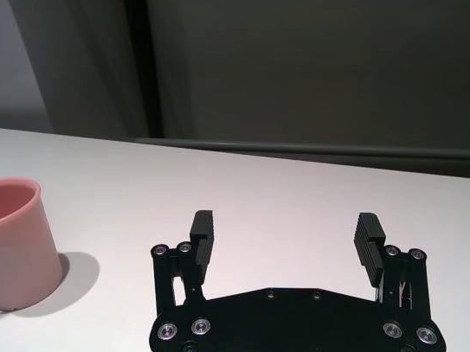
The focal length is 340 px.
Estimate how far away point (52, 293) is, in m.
0.27
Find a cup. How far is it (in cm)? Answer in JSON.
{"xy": [9, 245], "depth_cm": 23.0}
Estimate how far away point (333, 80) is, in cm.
86.4
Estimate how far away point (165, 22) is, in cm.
84.9
